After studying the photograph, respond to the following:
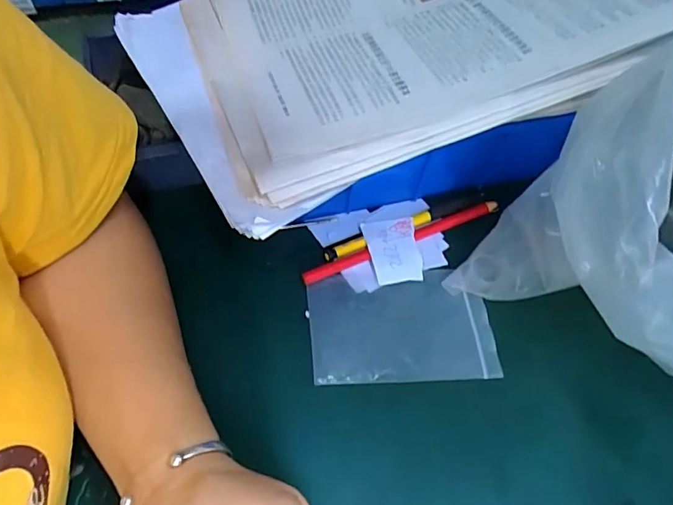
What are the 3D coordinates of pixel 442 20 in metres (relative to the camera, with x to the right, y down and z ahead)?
(0.070, -0.155, 0.316)

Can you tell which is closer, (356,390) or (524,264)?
(356,390)

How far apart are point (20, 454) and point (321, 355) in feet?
0.578

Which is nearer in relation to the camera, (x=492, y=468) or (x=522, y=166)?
(x=492, y=468)

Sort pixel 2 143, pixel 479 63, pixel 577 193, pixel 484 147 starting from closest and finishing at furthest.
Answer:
pixel 2 143
pixel 577 193
pixel 479 63
pixel 484 147

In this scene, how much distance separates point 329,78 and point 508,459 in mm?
265

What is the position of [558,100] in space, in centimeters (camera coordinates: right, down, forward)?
(12.4, -8.6, 27.3)

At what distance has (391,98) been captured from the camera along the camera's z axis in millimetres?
280

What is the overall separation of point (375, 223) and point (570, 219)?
143mm

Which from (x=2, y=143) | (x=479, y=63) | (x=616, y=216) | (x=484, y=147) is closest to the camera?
(x=2, y=143)

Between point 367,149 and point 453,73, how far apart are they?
80mm

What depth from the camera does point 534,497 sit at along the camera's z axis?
0.286 metres

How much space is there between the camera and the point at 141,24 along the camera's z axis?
351mm

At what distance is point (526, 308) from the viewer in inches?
12.50

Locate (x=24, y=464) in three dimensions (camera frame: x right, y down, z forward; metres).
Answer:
(-0.135, 0.092, 0.188)

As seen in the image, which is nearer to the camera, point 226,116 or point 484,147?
point 226,116

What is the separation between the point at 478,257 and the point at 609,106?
135 mm

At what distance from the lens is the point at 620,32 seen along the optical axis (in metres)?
0.268

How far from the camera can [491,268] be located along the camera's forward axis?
347 millimetres

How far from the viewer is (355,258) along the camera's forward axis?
13.65 inches

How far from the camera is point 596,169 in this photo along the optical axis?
9.56 inches

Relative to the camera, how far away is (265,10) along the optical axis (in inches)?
14.24

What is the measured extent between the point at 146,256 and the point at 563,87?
10.35 inches
